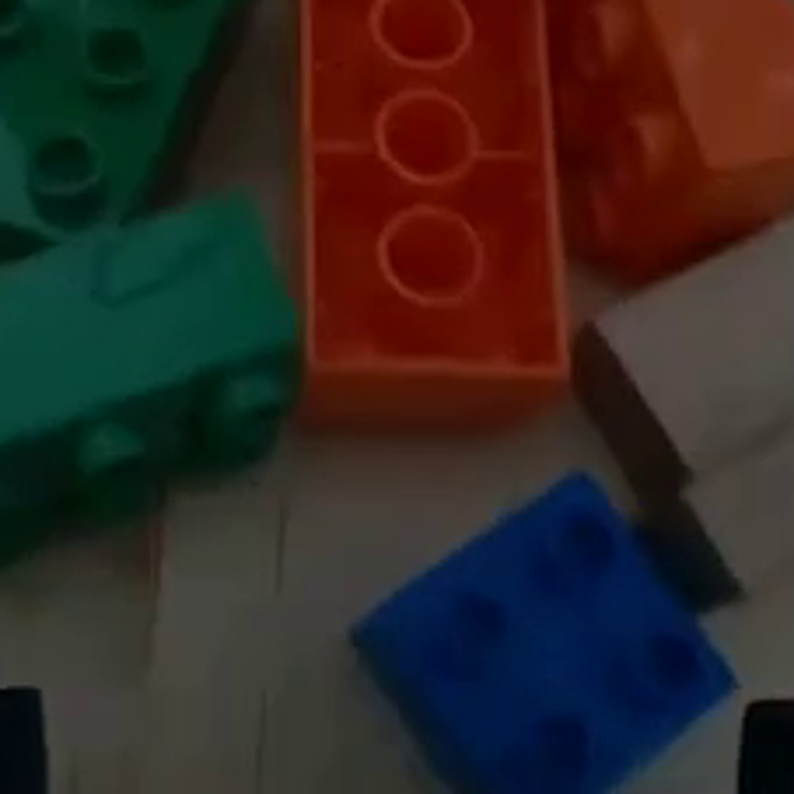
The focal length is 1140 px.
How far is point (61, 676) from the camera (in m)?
0.14
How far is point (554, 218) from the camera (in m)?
0.14
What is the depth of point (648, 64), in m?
0.14
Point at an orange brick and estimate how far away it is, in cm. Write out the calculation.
Position in the image: (431, 187)
Edges: (304, 166), (552, 164)
Apparent span = √((552 - 304)² + (166 - 164)²) = 248 px
Actual span ≈ 3.1 cm
Depth = focal length · actual span / apparent span = 1140 · 3.1 / 248 = 14.2 cm
